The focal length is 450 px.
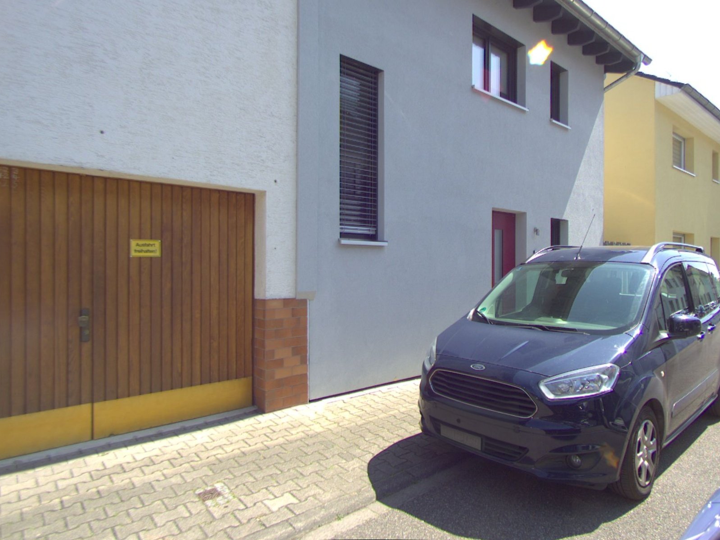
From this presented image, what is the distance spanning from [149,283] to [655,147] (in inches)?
477

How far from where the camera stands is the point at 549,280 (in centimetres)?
477

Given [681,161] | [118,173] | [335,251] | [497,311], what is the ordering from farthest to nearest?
[681,161] → [335,251] → [497,311] → [118,173]

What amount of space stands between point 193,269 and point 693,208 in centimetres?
1441

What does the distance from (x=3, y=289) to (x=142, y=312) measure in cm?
99

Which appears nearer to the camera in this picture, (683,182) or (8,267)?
(8,267)

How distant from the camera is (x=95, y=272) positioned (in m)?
3.88

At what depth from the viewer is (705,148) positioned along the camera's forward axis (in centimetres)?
1355

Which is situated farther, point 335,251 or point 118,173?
point 335,251

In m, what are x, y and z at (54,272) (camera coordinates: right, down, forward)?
(-2.47, 0.02, 3.71)

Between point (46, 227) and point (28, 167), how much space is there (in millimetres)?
456

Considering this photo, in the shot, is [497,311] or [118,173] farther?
[497,311]

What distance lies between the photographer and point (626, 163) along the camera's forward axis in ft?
37.9

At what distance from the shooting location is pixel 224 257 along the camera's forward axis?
461 cm

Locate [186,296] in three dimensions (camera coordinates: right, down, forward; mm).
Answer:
(-1652, 248, 4344)

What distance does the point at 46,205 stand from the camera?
3688mm

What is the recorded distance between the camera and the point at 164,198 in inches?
168

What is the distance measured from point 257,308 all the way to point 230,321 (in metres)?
0.31

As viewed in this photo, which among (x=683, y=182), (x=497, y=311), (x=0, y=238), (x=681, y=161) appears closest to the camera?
(x=0, y=238)

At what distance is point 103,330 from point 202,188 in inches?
59.8

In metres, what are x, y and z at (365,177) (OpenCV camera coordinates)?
(0.07, -1.15, 5.79)

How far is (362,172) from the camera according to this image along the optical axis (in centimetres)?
605

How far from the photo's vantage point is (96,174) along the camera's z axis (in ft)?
12.7
